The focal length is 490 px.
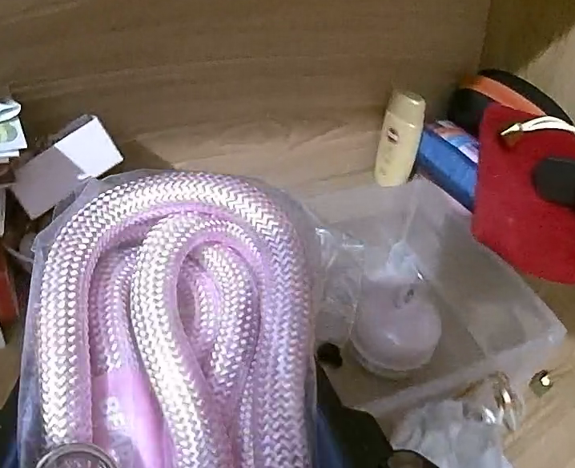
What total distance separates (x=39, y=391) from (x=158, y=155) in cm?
32.3

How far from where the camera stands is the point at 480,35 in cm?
50.3

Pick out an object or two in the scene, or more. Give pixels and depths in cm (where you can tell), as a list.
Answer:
- bin (480, 319): 32.1 cm
- clear plastic bag (175, 399)
- white box (70, 166): 28.1 cm
- red card (536, 207): 17.7 cm

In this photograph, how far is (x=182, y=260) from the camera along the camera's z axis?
0.375ft

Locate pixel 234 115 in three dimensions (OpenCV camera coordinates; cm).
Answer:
(-4.3, -10.0, 40.8)

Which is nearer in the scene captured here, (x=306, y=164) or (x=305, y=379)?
(x=305, y=379)

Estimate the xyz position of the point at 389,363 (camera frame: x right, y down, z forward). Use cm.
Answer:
(6.6, 7.9, 29.6)

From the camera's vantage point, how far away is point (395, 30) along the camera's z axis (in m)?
0.443

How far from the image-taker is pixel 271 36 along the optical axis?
38.4cm

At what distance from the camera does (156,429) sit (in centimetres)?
9.1

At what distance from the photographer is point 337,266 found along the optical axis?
0.376m

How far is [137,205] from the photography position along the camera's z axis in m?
0.116

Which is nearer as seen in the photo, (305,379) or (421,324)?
(305,379)

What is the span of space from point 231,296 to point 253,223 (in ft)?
0.066

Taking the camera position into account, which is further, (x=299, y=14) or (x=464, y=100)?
(x=464, y=100)

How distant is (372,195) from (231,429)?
0.271 meters

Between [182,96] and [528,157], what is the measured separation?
0.890 feet

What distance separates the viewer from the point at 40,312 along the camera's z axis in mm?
95
